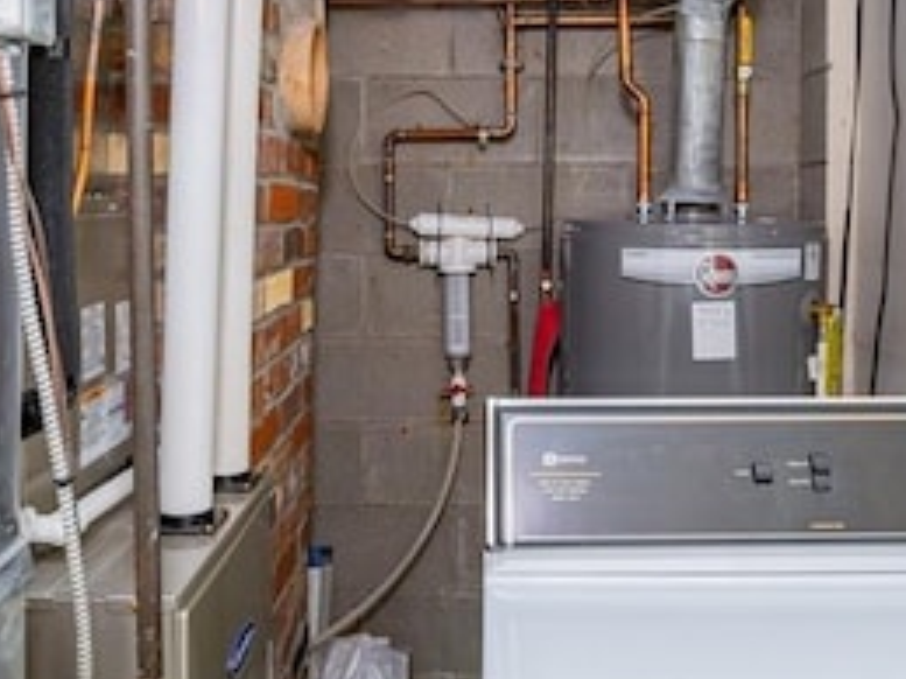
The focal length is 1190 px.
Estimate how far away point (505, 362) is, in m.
2.506
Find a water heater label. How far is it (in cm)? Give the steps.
Location: (711, 267)
Endpoints: (624, 267), (802, 267)
Size in the image = 802 - 624 = 178 px
True size: about 28.6 cm
Depth = focal length * true size / size in the image = 1190 * 28.6 / 178 = 191.2 cm
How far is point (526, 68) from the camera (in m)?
2.499
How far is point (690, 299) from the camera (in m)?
1.916
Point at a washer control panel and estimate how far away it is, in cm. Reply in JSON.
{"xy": [813, 470], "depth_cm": 135.9}
